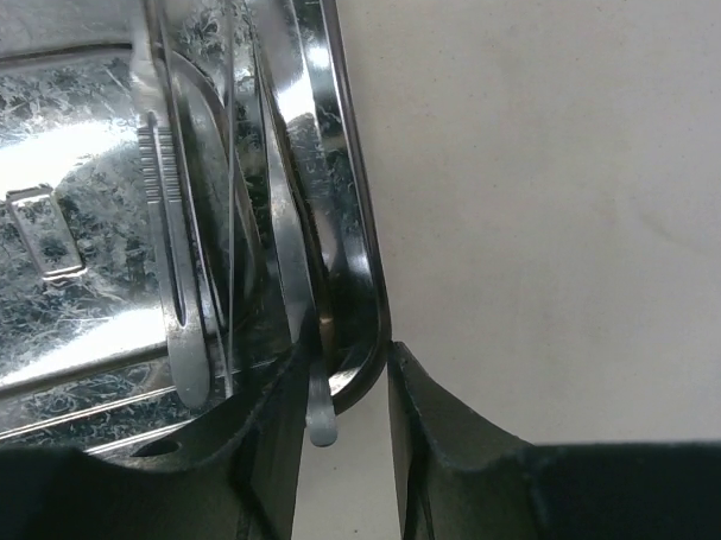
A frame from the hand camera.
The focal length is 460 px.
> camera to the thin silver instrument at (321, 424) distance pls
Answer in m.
0.15m.
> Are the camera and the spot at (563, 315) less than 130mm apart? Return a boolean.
False
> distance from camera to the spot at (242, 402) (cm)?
10cm.
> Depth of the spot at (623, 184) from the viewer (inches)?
7in.
